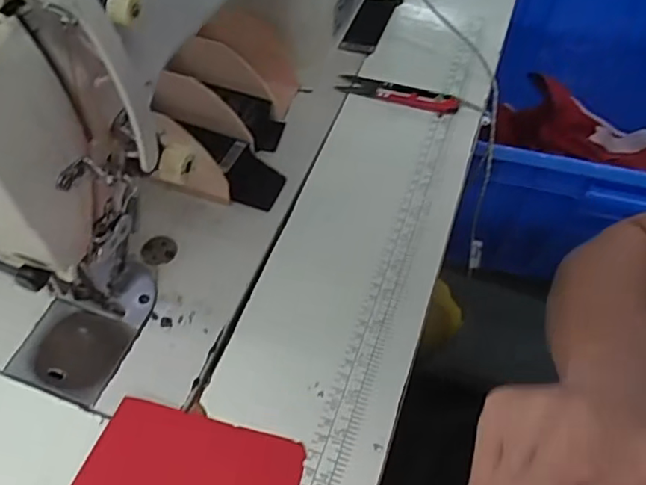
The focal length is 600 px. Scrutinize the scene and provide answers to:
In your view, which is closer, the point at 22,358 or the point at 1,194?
the point at 1,194

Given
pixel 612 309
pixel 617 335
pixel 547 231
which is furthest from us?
pixel 547 231

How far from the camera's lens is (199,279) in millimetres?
400

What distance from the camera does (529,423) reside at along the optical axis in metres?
0.201

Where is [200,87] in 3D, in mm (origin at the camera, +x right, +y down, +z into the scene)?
(-88, -111, 427)

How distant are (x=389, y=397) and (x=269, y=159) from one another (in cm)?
20.7

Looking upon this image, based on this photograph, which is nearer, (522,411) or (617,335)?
(522,411)

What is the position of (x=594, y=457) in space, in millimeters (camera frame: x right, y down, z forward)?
(81, 64, 182)

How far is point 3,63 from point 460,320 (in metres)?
0.513

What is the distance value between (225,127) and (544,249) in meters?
0.397

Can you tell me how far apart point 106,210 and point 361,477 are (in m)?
0.199

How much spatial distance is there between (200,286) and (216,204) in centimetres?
7.1

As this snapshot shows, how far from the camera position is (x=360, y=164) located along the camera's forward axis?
45.9cm

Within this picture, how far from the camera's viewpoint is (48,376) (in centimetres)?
35.8

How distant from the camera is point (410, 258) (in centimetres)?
41.6

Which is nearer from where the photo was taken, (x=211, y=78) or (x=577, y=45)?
(x=211, y=78)

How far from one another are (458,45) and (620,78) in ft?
2.013

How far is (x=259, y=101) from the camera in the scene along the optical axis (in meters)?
0.477

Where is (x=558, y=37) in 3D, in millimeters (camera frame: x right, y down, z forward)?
(386, -337, 991)

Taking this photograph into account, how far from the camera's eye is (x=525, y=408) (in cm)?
20.6

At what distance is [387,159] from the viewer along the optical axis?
46.8 cm

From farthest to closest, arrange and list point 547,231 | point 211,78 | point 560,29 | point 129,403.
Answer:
point 560,29 → point 547,231 → point 211,78 → point 129,403

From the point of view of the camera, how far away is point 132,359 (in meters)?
0.366
